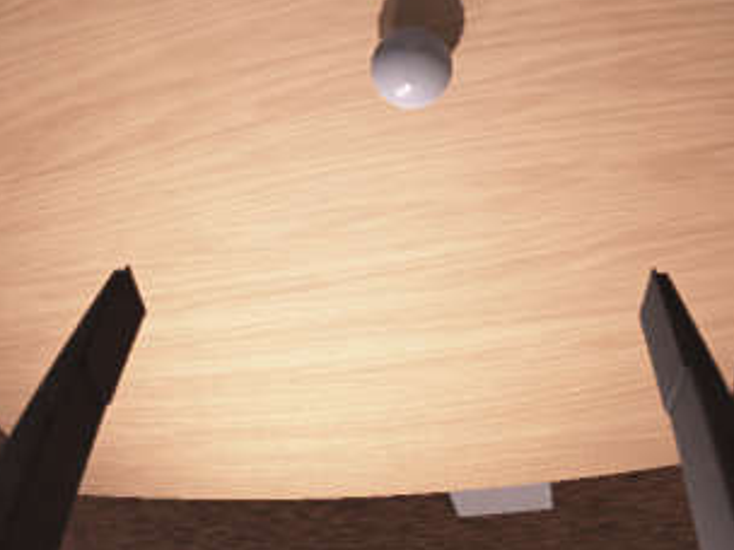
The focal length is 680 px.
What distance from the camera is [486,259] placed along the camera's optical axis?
23.14 inches

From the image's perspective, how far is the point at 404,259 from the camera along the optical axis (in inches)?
23.60

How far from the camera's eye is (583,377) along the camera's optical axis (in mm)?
677

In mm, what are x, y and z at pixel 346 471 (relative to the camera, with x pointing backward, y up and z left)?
(-846, -251, 29)

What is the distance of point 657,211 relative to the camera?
1.739 feet

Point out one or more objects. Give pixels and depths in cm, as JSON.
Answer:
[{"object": "ball", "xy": [411, 68], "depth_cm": 42.1}]

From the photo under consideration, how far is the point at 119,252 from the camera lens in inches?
25.22

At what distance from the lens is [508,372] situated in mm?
683

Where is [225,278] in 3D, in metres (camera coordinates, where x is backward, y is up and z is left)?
(-0.644, -0.004, 0.135)

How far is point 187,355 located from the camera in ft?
2.397

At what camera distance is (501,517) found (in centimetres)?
270.8
